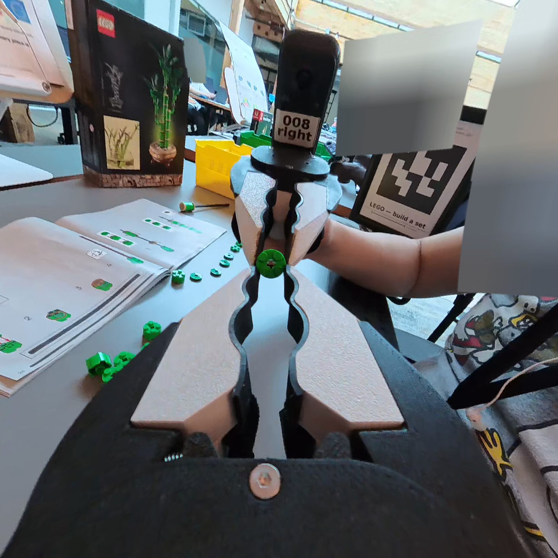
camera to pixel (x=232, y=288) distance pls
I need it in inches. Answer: 4.5in.
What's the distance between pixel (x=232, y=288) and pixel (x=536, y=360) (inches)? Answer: 11.1in.
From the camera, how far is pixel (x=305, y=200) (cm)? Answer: 20.4cm.
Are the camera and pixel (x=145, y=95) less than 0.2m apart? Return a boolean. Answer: False
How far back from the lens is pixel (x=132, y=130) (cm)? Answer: 50.8cm.
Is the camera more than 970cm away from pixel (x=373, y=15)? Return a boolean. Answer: False
